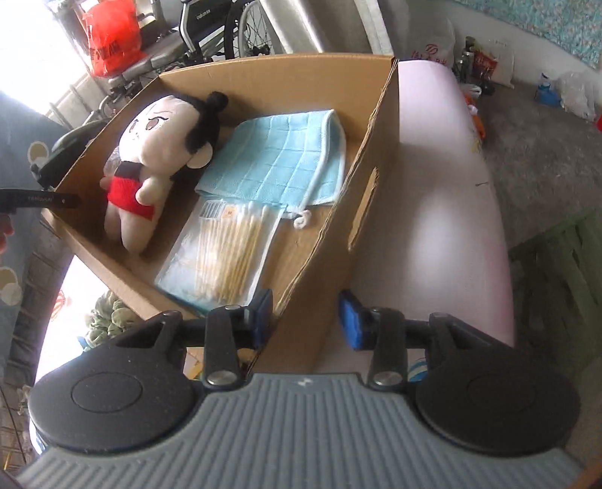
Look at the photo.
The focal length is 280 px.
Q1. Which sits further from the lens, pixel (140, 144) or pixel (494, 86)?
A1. pixel (494, 86)

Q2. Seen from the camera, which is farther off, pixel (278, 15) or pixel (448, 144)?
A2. pixel (278, 15)

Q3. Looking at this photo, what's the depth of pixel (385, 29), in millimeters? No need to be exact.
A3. 590

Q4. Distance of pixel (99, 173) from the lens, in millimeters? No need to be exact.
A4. 321

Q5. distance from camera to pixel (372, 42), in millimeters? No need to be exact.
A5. 645

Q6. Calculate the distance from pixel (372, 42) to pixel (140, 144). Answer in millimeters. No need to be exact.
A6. 691

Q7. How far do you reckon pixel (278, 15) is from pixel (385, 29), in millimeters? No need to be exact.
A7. 307

